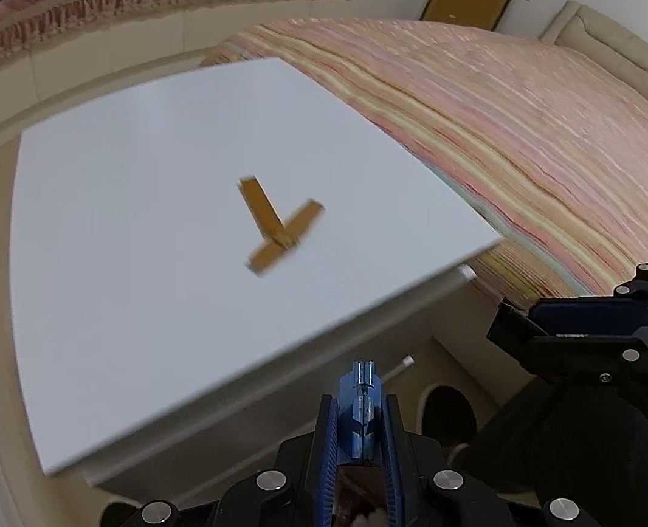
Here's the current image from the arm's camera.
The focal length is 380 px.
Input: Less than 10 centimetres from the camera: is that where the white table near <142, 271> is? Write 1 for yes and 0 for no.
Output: 0
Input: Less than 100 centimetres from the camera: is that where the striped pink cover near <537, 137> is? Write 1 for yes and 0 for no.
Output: 1
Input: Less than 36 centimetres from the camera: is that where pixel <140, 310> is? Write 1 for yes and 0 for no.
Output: 1
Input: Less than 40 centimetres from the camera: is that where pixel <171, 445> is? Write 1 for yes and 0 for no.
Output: 1
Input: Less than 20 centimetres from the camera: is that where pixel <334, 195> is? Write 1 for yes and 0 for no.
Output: 0
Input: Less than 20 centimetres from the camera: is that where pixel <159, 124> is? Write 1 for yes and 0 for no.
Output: 0
